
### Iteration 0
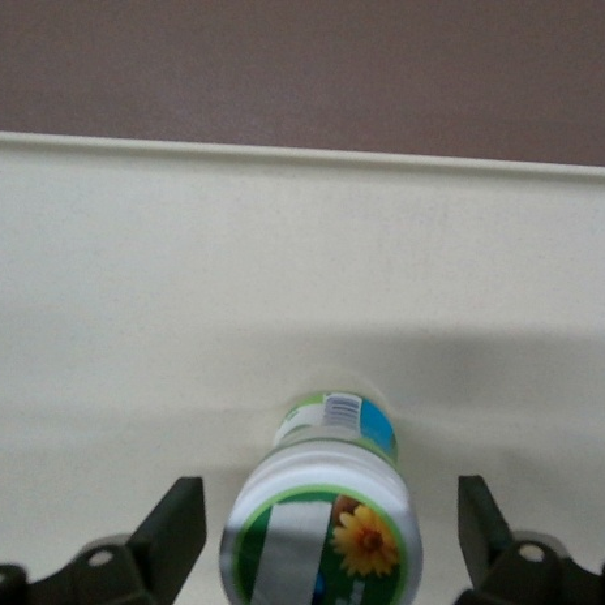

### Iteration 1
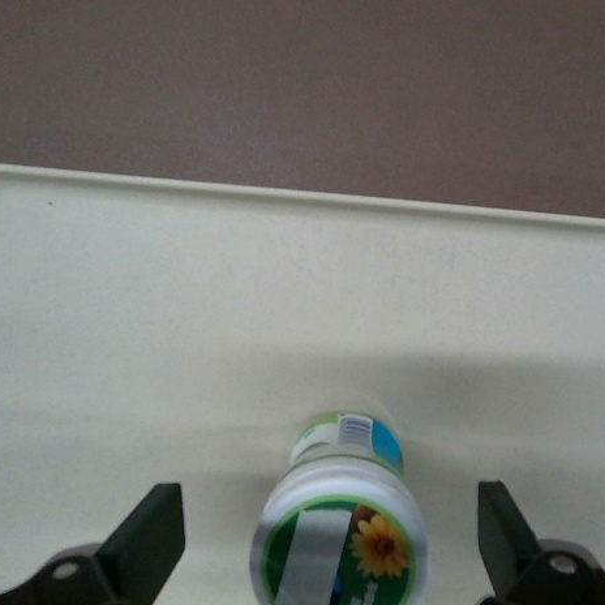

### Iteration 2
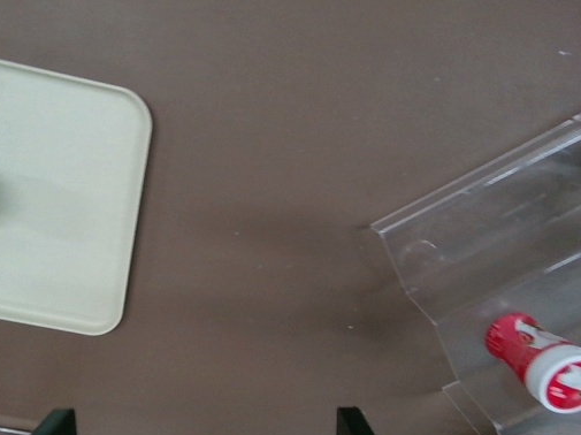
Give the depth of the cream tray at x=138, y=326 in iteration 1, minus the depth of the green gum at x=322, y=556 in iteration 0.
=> 9.7 centimetres
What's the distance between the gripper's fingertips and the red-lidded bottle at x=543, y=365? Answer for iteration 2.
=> 32.2 centimetres
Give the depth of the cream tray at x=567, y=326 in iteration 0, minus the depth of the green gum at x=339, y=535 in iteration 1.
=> 6.2 centimetres
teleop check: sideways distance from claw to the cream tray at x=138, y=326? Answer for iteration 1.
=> left: 9.4 centimetres
